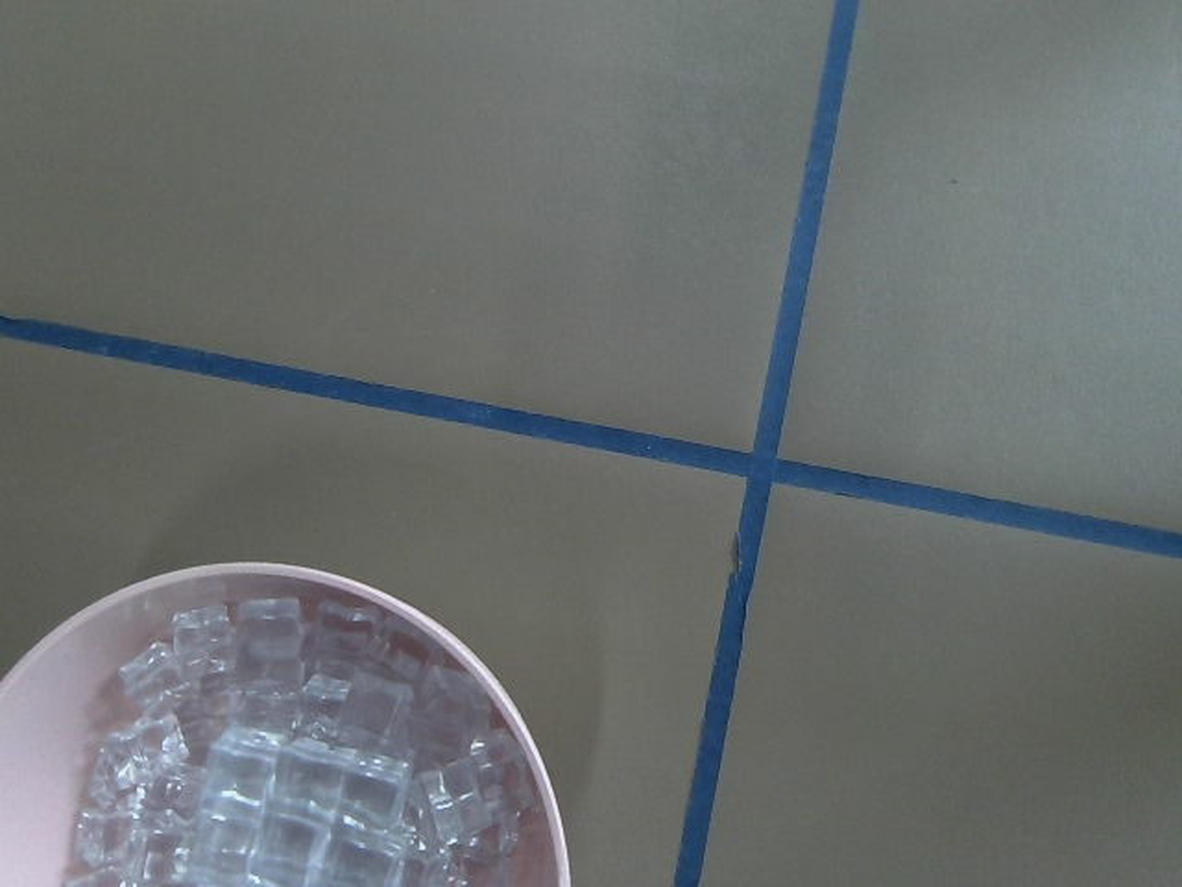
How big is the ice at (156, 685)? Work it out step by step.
True size ≈ 2.2 cm
Endpoints: (139, 655), (169, 708)
Size in the image = √((169 - 139)² + (708 - 655)²) = 61 px
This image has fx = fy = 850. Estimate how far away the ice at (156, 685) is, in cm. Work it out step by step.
Distance = focal length × true size / size in the image = 850 × 2.2 / 61 = 30.7 cm
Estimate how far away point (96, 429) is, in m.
0.373
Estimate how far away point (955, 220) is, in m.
0.362
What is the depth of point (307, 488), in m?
0.366
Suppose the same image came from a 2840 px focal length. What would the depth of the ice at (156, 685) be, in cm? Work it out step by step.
Distance = focal length × true size / size in the image = 2840 × 2.2 / 61 = 102.4 cm
